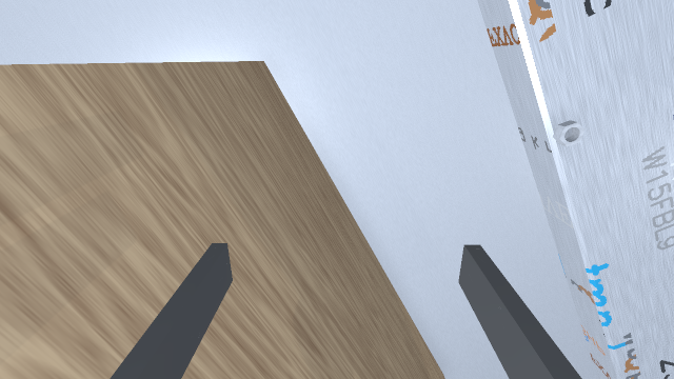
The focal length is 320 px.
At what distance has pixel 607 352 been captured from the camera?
20.6cm

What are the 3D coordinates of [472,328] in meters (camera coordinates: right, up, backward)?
(0.431, -0.444, -1.032)

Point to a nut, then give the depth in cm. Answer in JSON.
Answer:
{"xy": [573, 136], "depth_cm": 14.6}

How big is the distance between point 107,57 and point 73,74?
68.2 cm

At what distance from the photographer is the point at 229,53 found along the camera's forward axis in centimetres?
72.0

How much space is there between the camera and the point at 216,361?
0.602 feet

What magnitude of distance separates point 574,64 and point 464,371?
4.005ft

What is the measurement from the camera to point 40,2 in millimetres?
677

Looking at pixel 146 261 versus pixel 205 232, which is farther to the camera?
pixel 205 232

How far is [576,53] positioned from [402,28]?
2.118 feet

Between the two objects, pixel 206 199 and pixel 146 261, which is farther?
pixel 206 199

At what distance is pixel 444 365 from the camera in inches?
42.92

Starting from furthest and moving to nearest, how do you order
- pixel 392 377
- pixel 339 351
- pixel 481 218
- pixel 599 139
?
pixel 481 218
pixel 392 377
pixel 339 351
pixel 599 139

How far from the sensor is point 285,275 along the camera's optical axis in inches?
12.58

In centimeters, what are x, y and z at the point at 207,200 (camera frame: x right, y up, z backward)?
(-10.0, -0.9, -25.2)

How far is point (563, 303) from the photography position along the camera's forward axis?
1001 mm

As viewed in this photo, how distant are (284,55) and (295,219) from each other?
17.99 inches

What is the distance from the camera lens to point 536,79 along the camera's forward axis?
0.140 metres
